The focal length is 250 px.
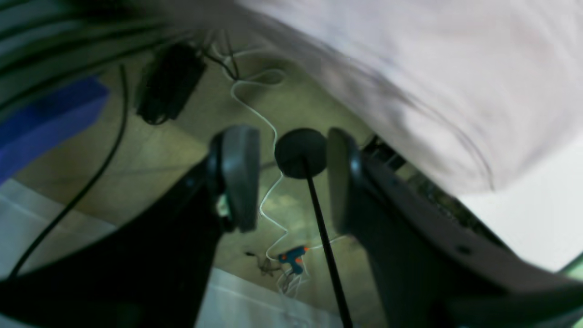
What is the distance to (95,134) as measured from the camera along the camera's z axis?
85.0cm

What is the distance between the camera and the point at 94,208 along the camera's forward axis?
3.415 feet

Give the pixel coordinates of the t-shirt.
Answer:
[432,69]

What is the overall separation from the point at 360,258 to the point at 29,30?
1.390m

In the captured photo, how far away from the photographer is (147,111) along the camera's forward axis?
2.554 feet

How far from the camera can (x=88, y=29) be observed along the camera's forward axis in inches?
7.68

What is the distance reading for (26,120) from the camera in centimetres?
18.5

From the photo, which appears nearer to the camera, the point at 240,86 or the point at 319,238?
the point at 240,86

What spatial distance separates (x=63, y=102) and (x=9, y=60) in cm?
6.7

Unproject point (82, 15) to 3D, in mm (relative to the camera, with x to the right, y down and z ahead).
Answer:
(-161, -114, 189)

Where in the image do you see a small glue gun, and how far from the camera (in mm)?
(292, 254), 1272 mm

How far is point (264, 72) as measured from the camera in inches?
30.94

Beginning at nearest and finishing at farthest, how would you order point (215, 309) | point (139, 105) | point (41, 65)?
point (41, 65) < point (139, 105) < point (215, 309)

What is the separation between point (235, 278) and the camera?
1342 mm

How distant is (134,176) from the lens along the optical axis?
0.966 metres

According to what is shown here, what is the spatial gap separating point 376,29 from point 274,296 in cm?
158.6

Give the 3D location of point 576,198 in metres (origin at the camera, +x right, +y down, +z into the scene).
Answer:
(0.185, 0.022, 0.159)

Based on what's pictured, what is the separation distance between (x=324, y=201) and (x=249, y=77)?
1.899ft
